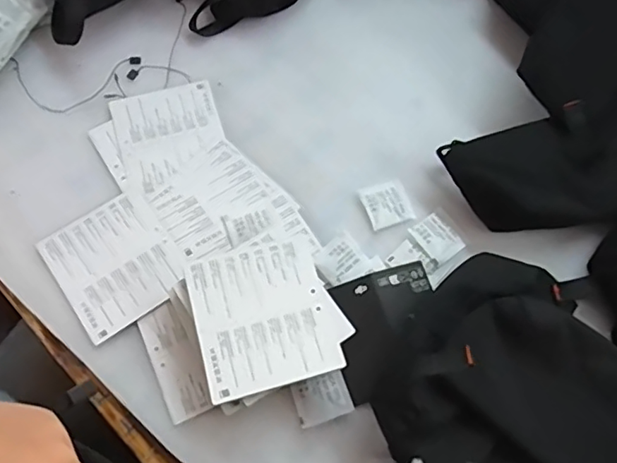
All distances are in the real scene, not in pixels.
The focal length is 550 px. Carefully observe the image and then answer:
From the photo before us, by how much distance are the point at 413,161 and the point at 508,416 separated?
0.751 feet

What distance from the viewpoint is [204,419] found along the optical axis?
39.3 centimetres

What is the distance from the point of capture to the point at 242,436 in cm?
39.0

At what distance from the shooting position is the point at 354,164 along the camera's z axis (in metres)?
0.492

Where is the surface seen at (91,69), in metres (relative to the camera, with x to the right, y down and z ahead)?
(-0.201, -0.150, 0.506)

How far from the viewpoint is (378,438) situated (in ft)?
1.292

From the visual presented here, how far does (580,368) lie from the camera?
37.3 cm

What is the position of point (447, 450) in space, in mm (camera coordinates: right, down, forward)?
(87, 136, 340)

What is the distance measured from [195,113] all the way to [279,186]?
10.6 centimetres

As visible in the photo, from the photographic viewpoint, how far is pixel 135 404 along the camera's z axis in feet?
1.288

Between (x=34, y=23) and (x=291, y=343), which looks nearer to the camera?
(x=291, y=343)

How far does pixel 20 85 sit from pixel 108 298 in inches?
9.00

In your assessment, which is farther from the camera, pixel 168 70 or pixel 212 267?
pixel 168 70

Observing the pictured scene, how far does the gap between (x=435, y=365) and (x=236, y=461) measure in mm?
156

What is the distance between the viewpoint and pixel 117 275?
1.418ft

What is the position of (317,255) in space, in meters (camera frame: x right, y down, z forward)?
(0.007, 0.020, 0.445)

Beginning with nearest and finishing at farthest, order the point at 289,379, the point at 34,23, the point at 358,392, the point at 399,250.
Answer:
the point at 289,379, the point at 358,392, the point at 399,250, the point at 34,23

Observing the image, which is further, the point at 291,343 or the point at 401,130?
the point at 401,130

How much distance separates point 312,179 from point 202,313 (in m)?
0.167

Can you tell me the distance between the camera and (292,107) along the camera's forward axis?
517 mm

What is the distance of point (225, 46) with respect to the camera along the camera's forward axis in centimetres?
53.6

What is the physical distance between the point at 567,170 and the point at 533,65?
0.103 metres

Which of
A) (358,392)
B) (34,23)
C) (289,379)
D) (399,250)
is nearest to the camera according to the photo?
(289,379)
